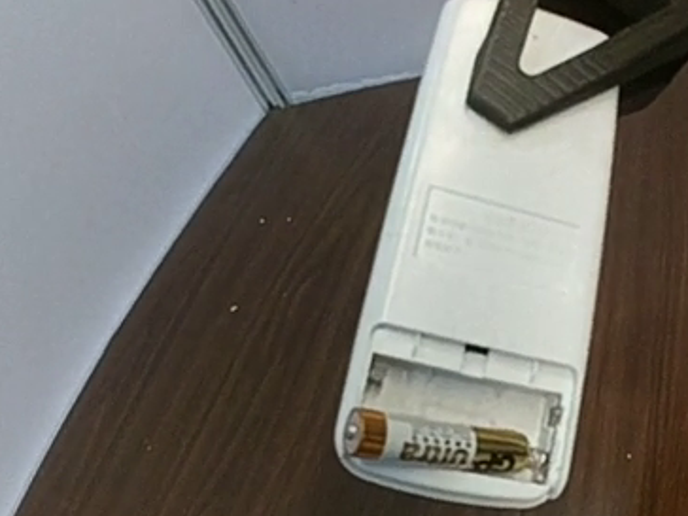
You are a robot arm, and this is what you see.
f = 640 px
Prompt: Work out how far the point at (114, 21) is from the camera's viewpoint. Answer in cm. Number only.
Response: 67.8

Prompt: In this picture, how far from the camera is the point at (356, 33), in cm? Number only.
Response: 75.5

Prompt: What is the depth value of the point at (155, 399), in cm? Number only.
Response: 51.8

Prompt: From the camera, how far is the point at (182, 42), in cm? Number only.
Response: 75.5

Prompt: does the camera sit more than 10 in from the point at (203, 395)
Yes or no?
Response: yes

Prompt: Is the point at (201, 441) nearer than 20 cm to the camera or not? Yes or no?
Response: no

